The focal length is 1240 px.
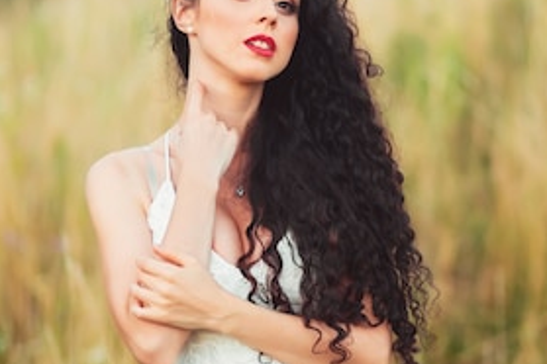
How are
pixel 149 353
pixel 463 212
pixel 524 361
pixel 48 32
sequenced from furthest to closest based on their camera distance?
pixel 48 32, pixel 463 212, pixel 524 361, pixel 149 353

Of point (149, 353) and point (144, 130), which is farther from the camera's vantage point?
point (144, 130)

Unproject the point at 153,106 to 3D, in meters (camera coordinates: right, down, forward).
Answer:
(-0.59, -0.37, 6.13)

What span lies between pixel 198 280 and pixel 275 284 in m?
0.24

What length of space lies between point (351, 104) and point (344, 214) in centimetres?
31

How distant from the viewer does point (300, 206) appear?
8.56 ft

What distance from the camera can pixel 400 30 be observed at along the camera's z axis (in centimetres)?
689

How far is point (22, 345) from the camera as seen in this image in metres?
5.17

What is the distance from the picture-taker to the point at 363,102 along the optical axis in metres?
2.87

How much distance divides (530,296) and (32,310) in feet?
7.26

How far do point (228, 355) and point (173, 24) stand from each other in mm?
846

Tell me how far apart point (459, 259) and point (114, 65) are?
7.64 ft

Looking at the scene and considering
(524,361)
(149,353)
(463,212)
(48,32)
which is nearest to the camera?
(149,353)

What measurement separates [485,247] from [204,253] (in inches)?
148

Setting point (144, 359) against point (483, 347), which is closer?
point (144, 359)

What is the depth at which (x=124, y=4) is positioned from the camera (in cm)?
768

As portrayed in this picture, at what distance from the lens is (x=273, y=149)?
271 centimetres

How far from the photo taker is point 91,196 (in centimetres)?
257

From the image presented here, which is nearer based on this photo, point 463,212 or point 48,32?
point 463,212

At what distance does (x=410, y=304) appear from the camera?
114 inches

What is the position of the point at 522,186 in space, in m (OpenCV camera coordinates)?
(1.13, 0.02, 5.63)

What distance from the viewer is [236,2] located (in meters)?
2.62

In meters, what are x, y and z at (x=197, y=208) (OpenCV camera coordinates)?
(-0.15, 0.05, 2.39)
